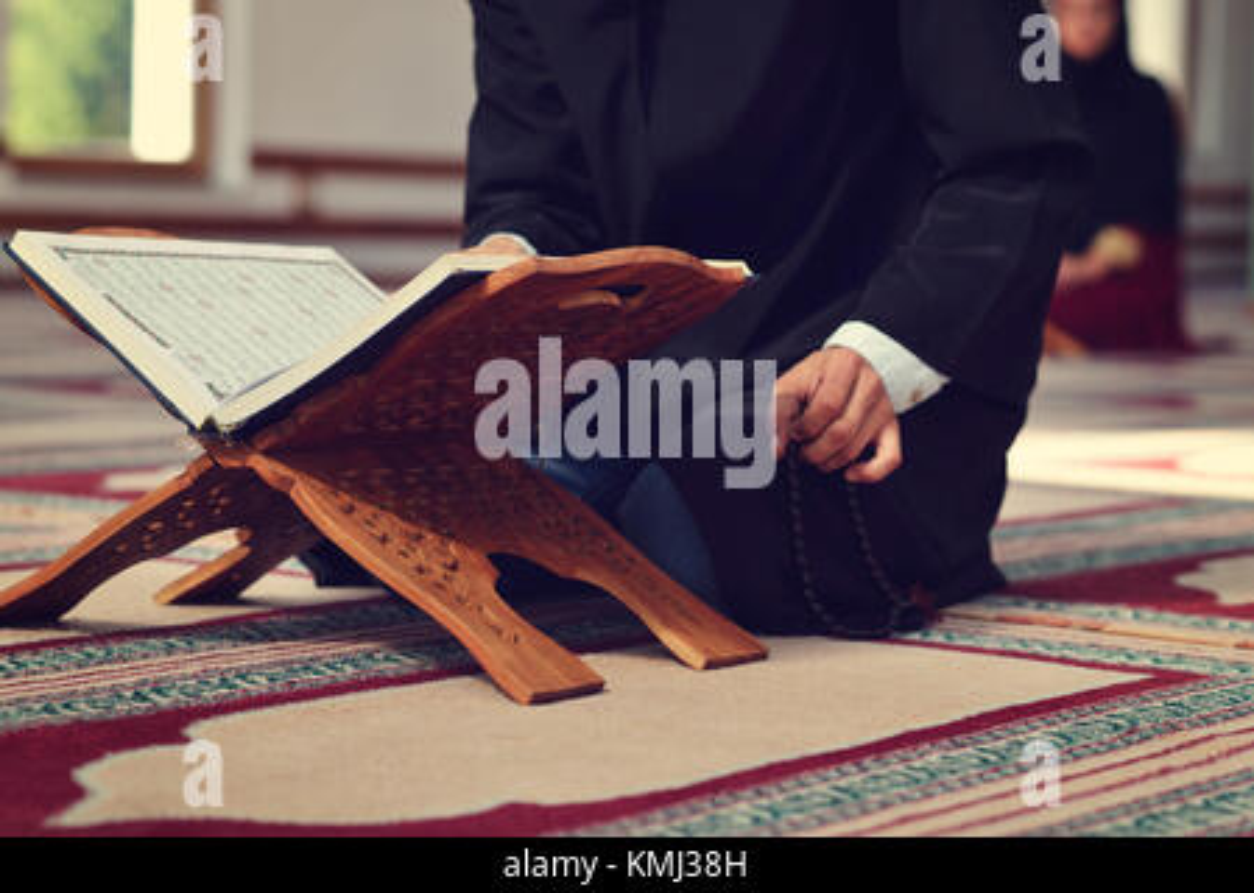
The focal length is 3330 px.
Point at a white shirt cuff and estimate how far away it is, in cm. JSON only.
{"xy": [892, 366], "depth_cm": 229.1}
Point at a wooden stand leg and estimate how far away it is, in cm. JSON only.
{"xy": [448, 593], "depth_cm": 213.4}
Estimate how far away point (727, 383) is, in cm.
235.7
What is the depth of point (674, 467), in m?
2.377
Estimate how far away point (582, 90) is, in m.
2.481
